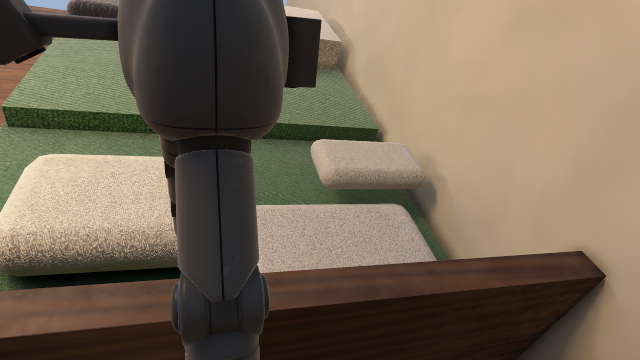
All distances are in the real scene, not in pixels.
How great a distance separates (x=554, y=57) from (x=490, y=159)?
309 millimetres

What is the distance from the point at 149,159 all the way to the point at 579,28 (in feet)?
3.744

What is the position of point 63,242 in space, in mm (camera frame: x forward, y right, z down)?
(826, -569, 139)

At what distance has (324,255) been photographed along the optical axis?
37.32 inches

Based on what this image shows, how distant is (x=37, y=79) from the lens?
138.7cm

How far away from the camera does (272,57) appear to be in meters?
0.132

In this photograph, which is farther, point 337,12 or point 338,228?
point 337,12

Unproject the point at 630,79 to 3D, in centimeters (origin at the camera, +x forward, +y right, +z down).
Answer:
(73.8, 61.5, -19.9)

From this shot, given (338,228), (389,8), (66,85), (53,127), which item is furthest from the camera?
(389,8)

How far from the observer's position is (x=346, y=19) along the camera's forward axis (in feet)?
7.009

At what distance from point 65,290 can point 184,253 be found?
1.642 ft

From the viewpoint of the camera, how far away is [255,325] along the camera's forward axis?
0.129 meters

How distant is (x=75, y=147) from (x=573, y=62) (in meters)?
1.472

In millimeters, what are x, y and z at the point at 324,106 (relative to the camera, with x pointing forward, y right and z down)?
(1718, 21, -339)

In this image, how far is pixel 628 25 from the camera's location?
74.2 centimetres

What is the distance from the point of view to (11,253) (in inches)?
31.25

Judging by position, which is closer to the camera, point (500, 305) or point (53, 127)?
point (500, 305)

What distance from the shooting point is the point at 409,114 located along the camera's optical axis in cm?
149.8

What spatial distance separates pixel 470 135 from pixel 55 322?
1.110 metres

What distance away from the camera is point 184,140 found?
5.26 inches

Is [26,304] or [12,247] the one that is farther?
[12,247]

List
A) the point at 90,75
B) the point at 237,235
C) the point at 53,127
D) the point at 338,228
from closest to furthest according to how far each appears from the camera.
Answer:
1. the point at 237,235
2. the point at 338,228
3. the point at 53,127
4. the point at 90,75

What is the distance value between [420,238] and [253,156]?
0.701 metres
